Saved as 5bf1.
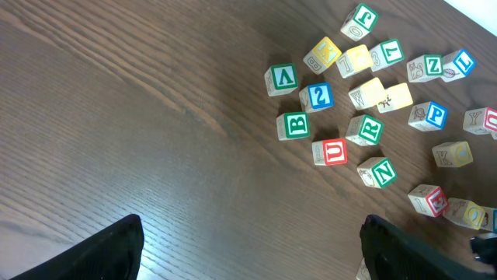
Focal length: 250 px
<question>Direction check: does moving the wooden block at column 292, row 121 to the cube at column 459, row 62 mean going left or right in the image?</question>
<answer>right</answer>
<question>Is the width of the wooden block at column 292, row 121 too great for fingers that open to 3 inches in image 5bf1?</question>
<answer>no</answer>
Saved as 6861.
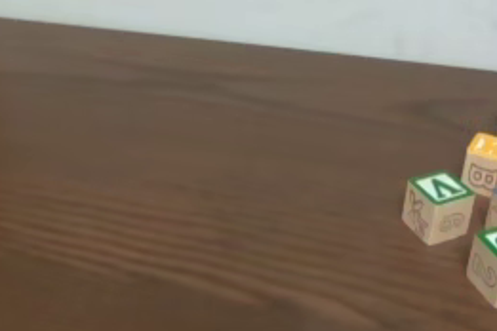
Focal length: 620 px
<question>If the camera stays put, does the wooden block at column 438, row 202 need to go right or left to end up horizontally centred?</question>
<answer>left</answer>
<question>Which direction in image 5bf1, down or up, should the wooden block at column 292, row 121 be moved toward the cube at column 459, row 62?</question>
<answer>up</answer>
